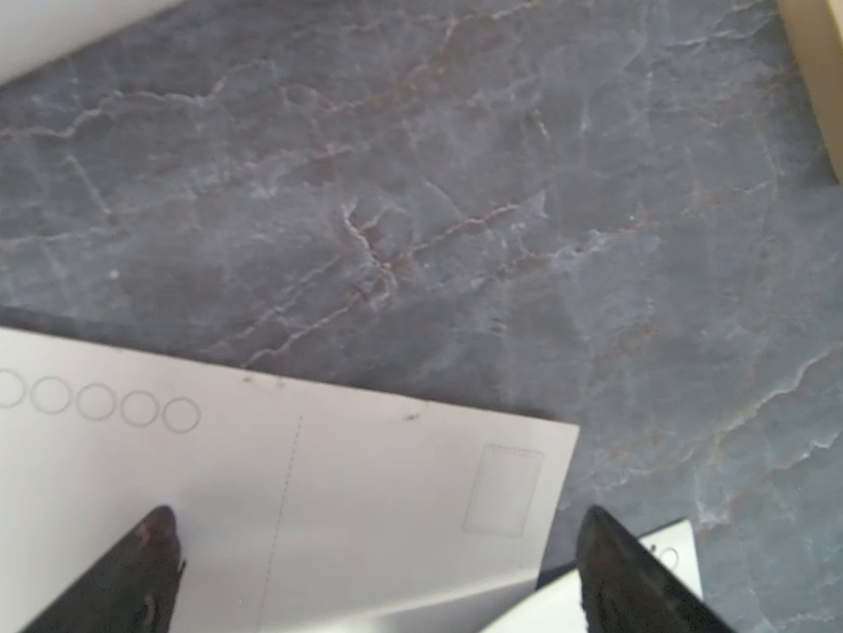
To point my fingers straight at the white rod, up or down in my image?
Up.
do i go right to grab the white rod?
No.
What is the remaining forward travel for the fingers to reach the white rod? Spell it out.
Eighteen millimetres.
